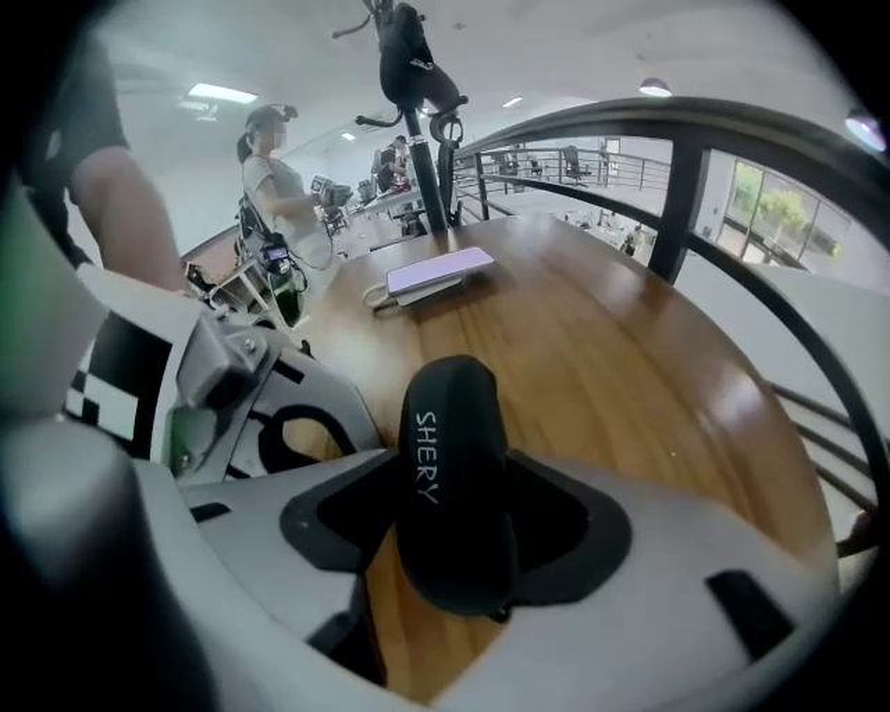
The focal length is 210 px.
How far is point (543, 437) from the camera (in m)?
0.14
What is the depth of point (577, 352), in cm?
18.3
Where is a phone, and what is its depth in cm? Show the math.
Position in the image: (442, 267)
Opposite edges: (387, 284), (490, 256)
Size in pixels = sqrt((490 - 387)^2 + (284 - 256)^2) = 107 px
Actual size: about 16.0 cm
Distance = focal length * actual size / size in pixels = 210 * 16.0 / 107 = 31.4 cm
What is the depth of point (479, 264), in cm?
28.3
